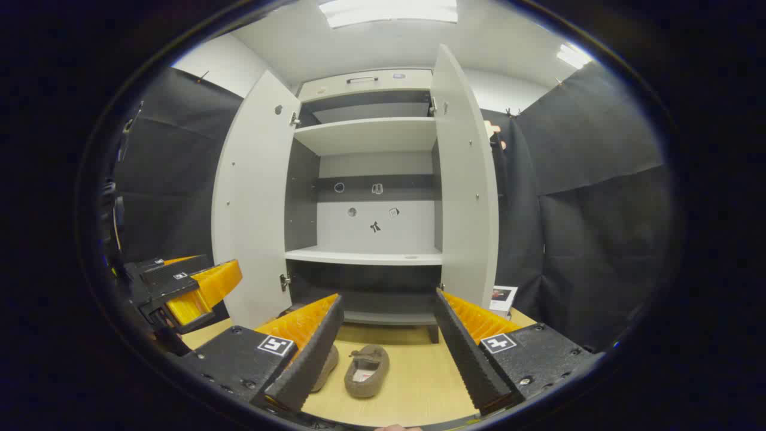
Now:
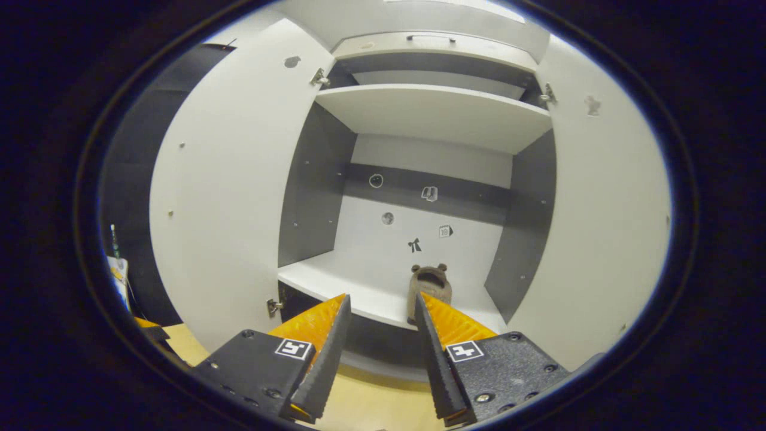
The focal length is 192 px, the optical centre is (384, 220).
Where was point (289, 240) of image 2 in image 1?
[289, 234]
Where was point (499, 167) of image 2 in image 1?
[422, 161]
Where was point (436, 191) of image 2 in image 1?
[381, 186]
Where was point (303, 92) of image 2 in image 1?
[286, 131]
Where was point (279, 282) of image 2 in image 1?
[286, 261]
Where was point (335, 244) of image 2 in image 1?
[317, 238]
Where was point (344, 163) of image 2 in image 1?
[315, 178]
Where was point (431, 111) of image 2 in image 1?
[366, 134]
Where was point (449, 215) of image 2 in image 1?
[394, 201]
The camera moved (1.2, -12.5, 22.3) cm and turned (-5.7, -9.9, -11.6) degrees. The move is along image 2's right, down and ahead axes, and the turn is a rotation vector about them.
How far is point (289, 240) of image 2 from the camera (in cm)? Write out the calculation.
In image 1: (289, 234)
Lens distortion: too large to triangulate
Estimated depth: about 39.8 cm
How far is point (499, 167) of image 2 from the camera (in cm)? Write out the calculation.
In image 1: (422, 161)
Lens distortion: too large to triangulate
Estimated depth: about 45.8 cm
